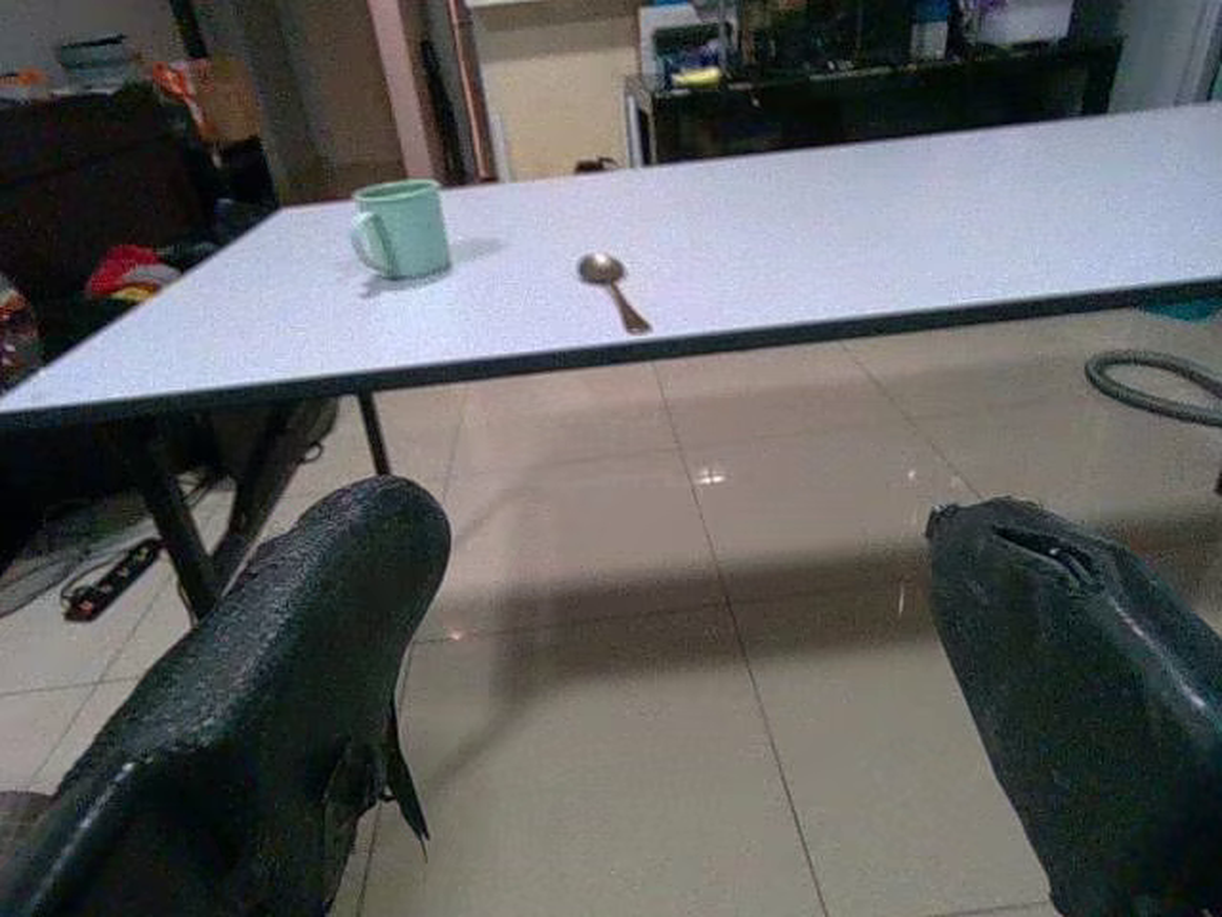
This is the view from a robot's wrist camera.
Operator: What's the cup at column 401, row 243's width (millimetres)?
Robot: 77 mm
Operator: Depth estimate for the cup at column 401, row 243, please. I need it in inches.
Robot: 26.6 in
